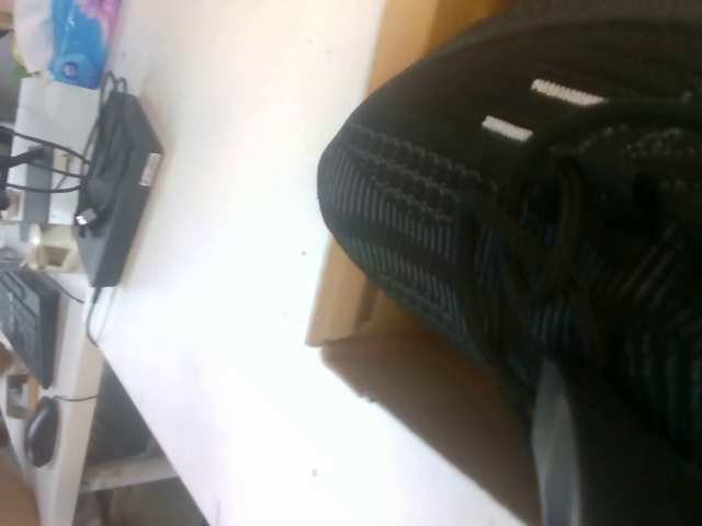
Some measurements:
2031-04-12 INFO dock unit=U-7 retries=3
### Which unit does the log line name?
U-7

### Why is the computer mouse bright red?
It isn't red; it's black.

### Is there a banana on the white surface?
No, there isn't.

### is the surface at <224, 93> more distant from the lens than the surface at <55, 174>
(yes/no)
no

### whether the point at <351, 295> is farther from the viewer than the surface at <210, 232>
(yes/no)
no

### In terms of distance to the camera, which is greater: the surface at <136, 459> or the surface at <180, 235>? Use a full sentence.
Given the surface at <136, 459> and the surface at <180, 235>, the farther one from the lens is the surface at <136, 459>.

### Say the depth of the surface at <170, 128>. Use a full sentence.
The distance between the lens and the surface at <170, 128> is 0.692 m.

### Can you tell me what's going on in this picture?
A tilted close-up shows a dark knit shoe with laces by a cardboard box on a white tabletop, with a keyboard, a mouse and cables off to the left.

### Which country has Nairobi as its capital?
Kenya

